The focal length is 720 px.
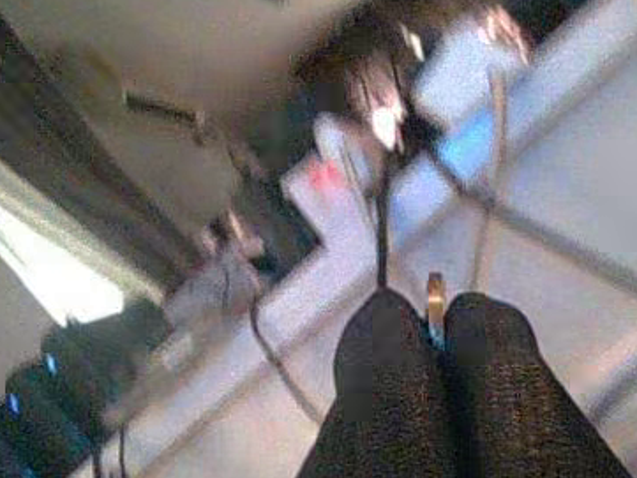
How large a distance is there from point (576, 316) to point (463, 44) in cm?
20.8

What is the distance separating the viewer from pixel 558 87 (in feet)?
1.56

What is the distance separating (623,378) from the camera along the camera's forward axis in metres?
0.49

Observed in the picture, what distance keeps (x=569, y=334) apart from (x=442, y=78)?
20.5 cm

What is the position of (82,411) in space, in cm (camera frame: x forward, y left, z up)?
(63.2, 20.6, -15.2)

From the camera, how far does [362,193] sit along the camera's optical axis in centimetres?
50.5

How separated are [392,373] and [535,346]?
1.9cm

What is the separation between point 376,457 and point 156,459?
0.53 meters

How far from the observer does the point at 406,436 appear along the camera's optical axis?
0.07m

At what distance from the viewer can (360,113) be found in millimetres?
550

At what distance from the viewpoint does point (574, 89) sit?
47.5 centimetres

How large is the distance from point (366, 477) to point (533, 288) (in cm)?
46.7

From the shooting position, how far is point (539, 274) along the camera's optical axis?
0.50 m

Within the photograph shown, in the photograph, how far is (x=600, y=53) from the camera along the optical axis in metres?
0.47

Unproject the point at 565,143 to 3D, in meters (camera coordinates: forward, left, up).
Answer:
(0.494, -0.175, 0.067)

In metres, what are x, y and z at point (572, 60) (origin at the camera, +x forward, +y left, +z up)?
(0.471, -0.170, 0.119)

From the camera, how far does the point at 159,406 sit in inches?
21.45
